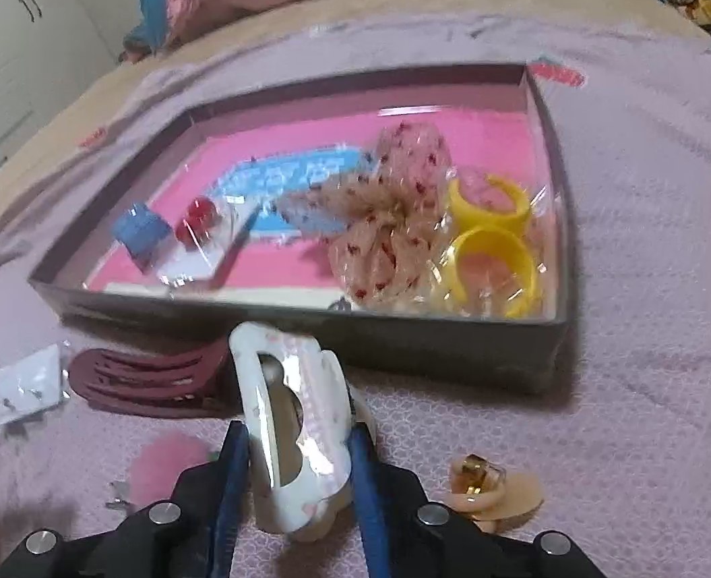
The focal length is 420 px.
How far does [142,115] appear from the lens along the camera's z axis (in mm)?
490

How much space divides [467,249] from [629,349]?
75 millimetres

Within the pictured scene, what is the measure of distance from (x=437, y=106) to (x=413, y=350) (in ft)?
0.727

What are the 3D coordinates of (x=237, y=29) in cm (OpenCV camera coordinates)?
(-28.8, -71.8, 93.6)

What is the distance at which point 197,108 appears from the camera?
34.7cm

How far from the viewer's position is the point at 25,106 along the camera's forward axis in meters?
1.671

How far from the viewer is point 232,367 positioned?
0.155 m

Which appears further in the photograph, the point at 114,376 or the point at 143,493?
the point at 114,376

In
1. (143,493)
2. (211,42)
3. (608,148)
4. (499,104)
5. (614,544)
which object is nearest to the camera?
(614,544)

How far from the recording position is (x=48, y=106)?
5.943 feet

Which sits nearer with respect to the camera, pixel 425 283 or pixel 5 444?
pixel 425 283

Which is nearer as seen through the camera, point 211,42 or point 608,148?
point 608,148

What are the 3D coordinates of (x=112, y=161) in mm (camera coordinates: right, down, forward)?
(-265, -152, 393)

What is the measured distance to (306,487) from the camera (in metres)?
0.107

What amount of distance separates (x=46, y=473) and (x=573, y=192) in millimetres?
314

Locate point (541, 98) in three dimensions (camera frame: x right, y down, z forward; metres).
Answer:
(0.114, -0.115, 0.212)

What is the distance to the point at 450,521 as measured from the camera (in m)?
0.074

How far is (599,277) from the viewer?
15.8 cm

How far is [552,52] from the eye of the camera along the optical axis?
331 millimetres

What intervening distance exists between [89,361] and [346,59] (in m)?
0.395

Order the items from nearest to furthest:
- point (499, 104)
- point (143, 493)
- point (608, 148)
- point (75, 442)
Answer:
point (143, 493)
point (75, 442)
point (608, 148)
point (499, 104)

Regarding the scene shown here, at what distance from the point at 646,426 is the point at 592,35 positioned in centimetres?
46.8

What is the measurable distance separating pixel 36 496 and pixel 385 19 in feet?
2.110
